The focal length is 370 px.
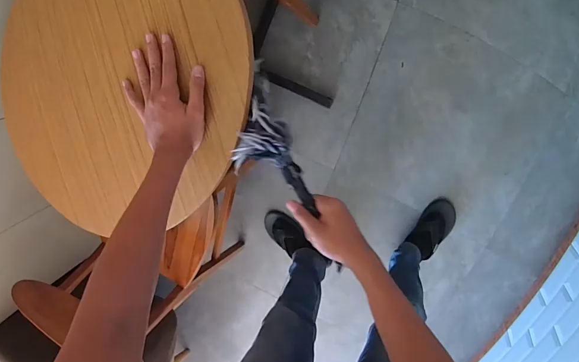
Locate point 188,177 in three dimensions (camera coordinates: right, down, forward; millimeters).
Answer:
(-151, -7, 536)

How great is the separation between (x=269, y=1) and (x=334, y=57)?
0.899ft

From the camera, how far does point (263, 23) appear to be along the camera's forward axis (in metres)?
1.102

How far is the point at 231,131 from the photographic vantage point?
491 mm

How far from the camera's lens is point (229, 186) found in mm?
1060

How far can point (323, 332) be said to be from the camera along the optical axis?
1493 millimetres

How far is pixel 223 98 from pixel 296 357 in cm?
52.9

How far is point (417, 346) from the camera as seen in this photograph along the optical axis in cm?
42.2

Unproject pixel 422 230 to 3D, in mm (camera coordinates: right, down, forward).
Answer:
(422, 143, 1092)

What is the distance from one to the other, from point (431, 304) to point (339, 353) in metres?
0.471

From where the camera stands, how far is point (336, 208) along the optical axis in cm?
51.5

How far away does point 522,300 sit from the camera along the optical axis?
42.84 inches

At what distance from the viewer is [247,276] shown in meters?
1.459

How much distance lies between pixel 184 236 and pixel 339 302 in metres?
0.763

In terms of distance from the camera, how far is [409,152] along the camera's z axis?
1117 mm

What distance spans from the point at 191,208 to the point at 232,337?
1.289m

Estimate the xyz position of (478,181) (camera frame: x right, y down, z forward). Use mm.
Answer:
(607, -17, 1065)
